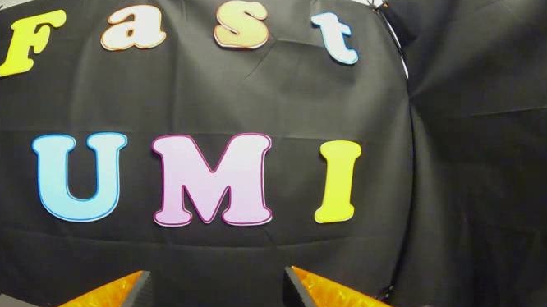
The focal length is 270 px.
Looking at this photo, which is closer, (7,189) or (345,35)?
(7,189)

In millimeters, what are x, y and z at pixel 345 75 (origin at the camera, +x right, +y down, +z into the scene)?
(289, -341, 958)

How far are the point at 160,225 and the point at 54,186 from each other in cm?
38.6

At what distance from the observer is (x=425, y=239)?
0.85m

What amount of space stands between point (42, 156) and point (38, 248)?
37.9 centimetres

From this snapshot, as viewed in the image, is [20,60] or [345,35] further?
[345,35]

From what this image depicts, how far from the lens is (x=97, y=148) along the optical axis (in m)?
0.68

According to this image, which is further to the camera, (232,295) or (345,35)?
(345,35)

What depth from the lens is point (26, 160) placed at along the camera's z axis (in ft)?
1.94

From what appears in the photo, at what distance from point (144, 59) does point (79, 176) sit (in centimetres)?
49.4

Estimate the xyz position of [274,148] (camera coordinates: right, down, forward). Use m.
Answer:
(0.005, -0.016, 0.841)

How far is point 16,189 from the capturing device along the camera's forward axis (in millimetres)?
566

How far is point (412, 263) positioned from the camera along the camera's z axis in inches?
33.94

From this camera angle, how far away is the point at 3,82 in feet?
1.84

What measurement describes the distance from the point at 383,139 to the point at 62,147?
3.728ft

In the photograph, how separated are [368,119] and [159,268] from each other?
93.3 cm

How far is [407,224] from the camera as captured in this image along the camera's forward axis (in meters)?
0.97

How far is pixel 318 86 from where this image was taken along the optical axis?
3.002 feet

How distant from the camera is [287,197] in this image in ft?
2.74

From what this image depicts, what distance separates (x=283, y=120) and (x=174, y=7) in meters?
0.64

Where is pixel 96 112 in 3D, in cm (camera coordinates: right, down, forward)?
(-54.9, -15.6, 68.9)
